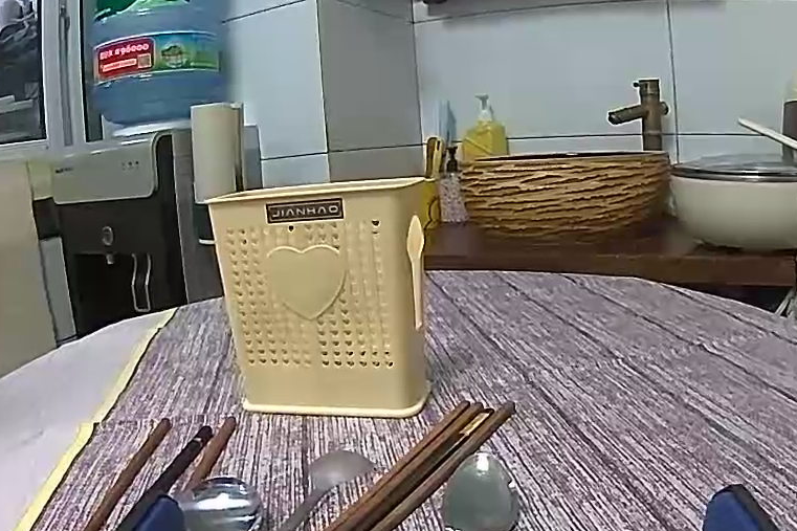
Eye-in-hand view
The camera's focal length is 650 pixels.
Is the breadth of the cream perforated utensil holder smaller than 30cm? Return JSON.
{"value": true}

Tell me how far it is between the metal spoon seen at <483, 503> and the cream perforated utensil holder seen at <320, 267>. Report lengths in centimetres. Return JSON.
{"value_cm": 19.0}

Camera-to-cream perforated utensil holder range? Report lengths in centimetres. Return JSON.
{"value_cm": 40.7}

